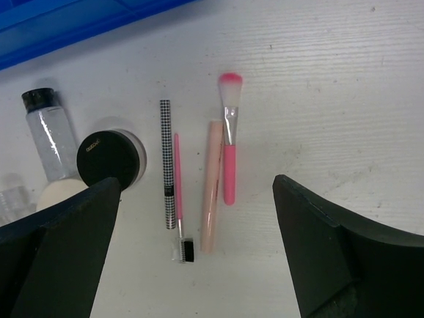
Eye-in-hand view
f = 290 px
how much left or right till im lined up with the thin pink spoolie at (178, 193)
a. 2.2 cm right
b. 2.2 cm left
b. 2.2 cm left
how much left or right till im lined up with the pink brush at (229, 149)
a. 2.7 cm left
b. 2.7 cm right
b. 2.7 cm right
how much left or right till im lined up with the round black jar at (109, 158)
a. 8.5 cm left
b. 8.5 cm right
a. 8.5 cm left
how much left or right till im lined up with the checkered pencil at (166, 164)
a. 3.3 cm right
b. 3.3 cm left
b. 3.3 cm left
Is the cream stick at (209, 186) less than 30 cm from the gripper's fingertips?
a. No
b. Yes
b. Yes
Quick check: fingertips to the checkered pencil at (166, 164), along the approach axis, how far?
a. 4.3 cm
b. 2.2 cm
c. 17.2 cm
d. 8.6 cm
d. 8.6 cm
